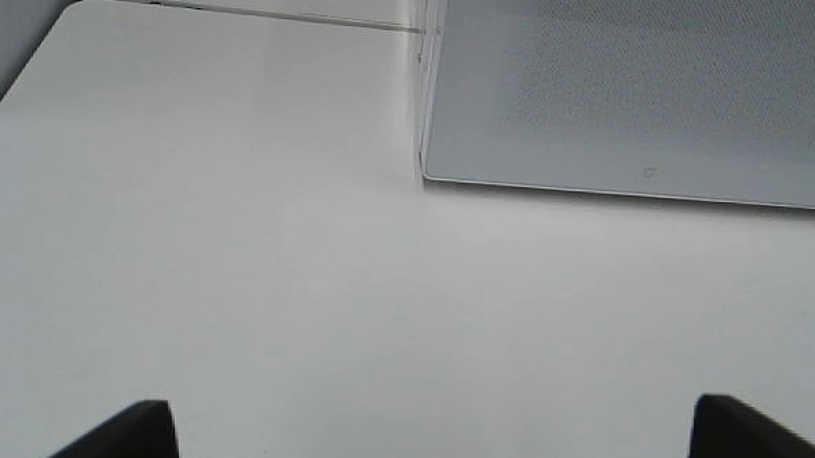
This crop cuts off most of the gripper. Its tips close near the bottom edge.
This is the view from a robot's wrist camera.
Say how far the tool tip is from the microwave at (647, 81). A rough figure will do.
about 40 cm
